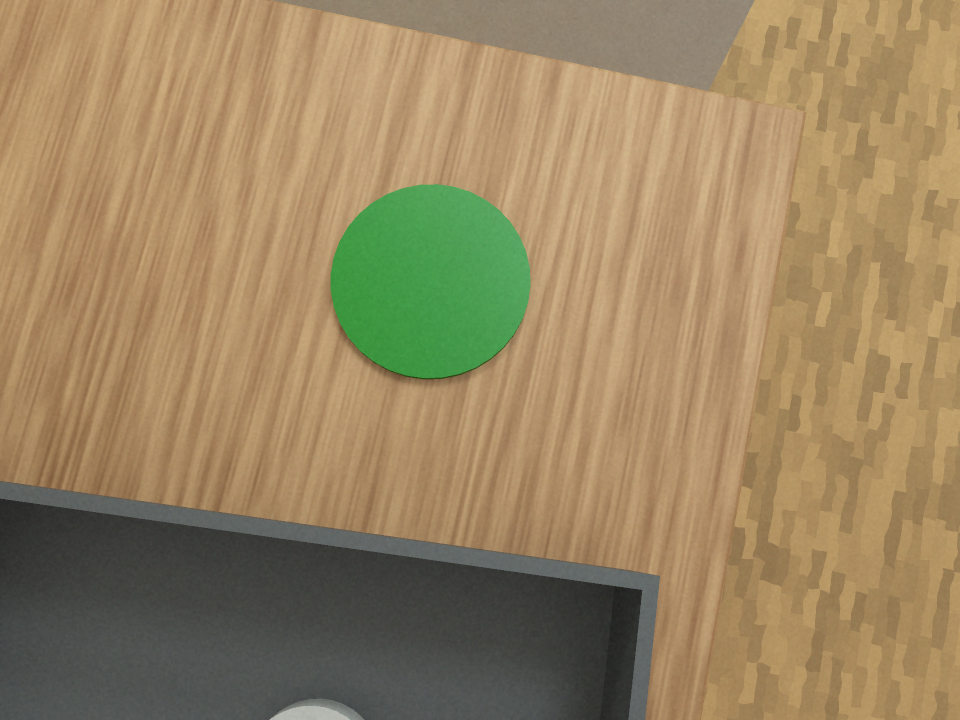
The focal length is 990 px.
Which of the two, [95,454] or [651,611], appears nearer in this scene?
[651,611]

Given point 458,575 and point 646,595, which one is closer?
point 646,595

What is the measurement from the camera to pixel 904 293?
1233mm

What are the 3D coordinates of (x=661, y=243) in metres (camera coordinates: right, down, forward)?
(0.085, -0.055, 0.463)

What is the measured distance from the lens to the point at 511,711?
0.422 meters

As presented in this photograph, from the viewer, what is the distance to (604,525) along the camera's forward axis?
1.442 feet

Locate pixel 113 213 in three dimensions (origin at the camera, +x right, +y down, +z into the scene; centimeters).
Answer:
(-17.2, -6.9, 46.5)

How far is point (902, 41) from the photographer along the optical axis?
129.5cm

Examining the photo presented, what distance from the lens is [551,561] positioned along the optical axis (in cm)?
36.3

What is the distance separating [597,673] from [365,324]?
0.605ft

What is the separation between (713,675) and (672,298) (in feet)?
2.682

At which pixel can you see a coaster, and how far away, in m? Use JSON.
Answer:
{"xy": [430, 281], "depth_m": 0.455}

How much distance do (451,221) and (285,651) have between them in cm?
20.6

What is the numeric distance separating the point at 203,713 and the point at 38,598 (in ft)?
0.289

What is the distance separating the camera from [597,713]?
0.422 metres

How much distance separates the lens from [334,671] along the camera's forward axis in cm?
42.5

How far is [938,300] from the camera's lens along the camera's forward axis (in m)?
1.232

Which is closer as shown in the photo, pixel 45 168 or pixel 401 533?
pixel 401 533
